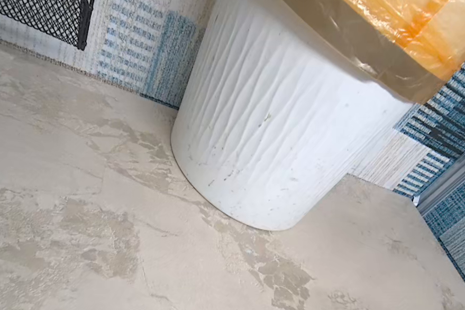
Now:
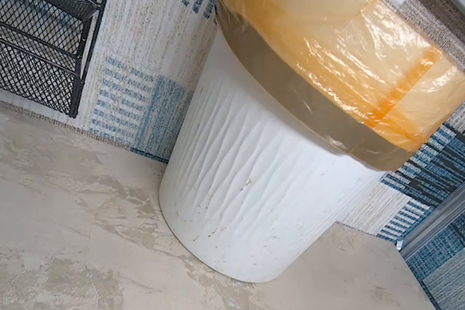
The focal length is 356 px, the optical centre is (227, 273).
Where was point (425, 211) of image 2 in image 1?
[445, 164]
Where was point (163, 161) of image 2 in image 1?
[174, 107]
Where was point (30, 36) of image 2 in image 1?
out of view
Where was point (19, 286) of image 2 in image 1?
[35, 224]
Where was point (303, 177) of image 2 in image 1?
[326, 109]
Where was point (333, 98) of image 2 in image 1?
[362, 12]
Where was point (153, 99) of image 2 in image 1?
[162, 38]
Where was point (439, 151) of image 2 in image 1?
[463, 96]
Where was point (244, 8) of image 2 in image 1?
out of view
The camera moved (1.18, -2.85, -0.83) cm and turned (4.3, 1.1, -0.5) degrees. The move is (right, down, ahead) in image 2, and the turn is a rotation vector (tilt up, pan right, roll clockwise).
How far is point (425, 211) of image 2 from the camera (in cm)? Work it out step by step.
In image 1: (445, 164)
Lens distortion: small, but non-square pixels can throw off triangulation
Depth ≈ 82.6 cm
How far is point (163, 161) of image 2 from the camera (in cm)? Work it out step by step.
In image 1: (174, 107)
Lens distortion: small, but non-square pixels can throw off triangulation
Depth ≈ 57.2 cm
